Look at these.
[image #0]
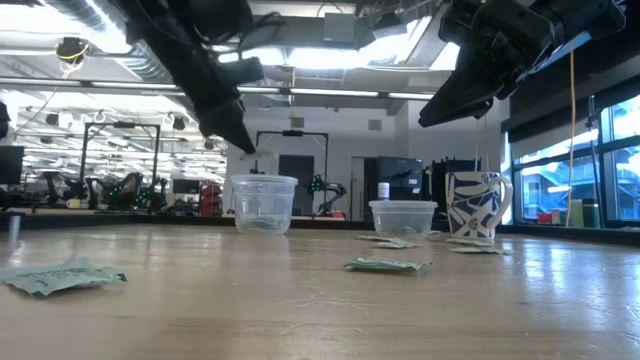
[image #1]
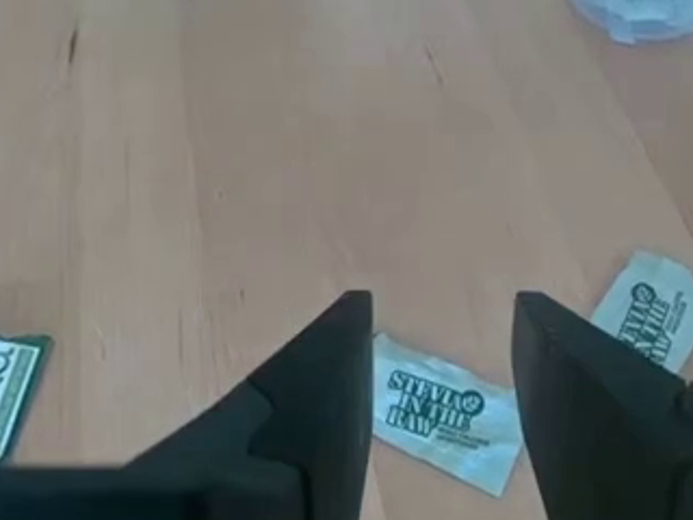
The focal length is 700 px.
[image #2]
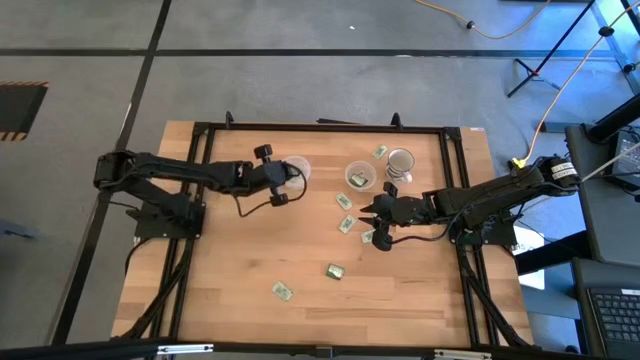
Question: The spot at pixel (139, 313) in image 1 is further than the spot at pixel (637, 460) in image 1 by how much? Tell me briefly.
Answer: 19.7 centimeters behind.

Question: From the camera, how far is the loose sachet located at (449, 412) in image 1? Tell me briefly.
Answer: Depth: 23.9 centimeters.

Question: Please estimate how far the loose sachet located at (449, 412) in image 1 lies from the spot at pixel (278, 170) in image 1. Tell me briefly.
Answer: Estimated: 12.2 centimeters.

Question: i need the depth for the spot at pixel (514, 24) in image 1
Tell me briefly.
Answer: Roughly 32.7 centimeters from the viewpoint.

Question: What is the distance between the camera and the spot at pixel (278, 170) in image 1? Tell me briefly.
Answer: The camera is 29.3 centimeters from the spot at pixel (278, 170) in image 1.

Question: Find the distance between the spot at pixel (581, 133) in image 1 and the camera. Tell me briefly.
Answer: Somewhere near 29.3 centimeters.

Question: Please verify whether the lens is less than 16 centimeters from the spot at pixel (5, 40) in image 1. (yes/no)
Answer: No.

